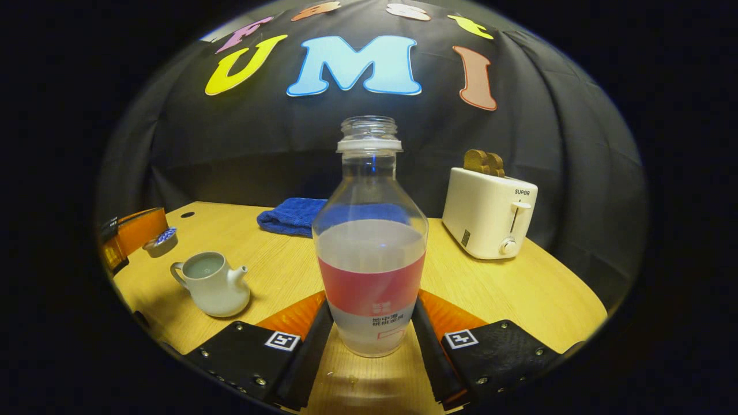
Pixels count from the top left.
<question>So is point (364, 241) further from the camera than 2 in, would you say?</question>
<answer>yes</answer>
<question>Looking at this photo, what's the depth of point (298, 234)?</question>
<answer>13.0 in or so.</answer>
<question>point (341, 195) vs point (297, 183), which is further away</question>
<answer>Point (297, 183) lies farther out.</answer>
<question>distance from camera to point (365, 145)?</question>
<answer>About 2.7 in.</answer>
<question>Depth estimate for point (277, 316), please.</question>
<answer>Roughly 3.3 in from the viewpoint.</answer>
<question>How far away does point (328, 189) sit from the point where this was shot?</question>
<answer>It's 18.0 in away.</answer>
